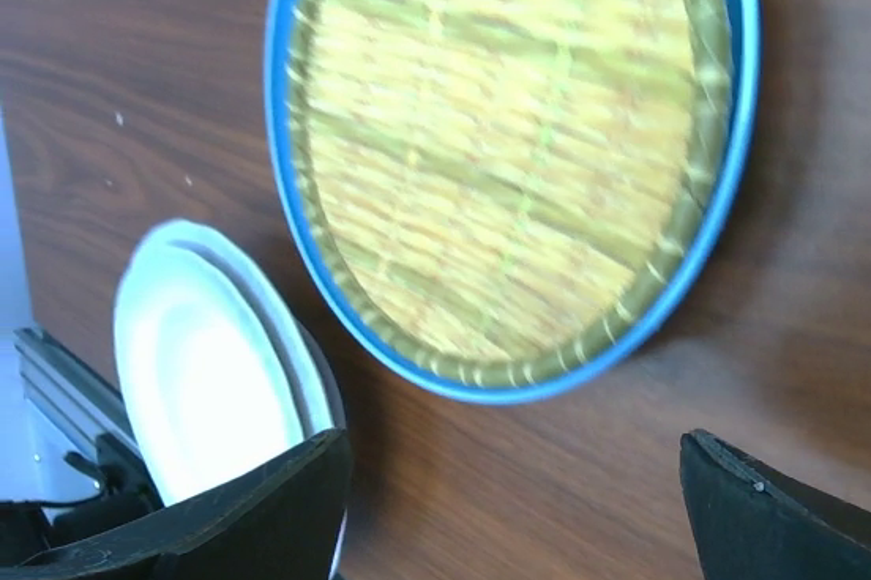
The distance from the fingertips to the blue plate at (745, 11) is 11.8 centimeters.
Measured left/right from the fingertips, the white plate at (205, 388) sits 17.2 centimeters left.
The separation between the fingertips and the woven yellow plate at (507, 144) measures 11.2 centimeters.
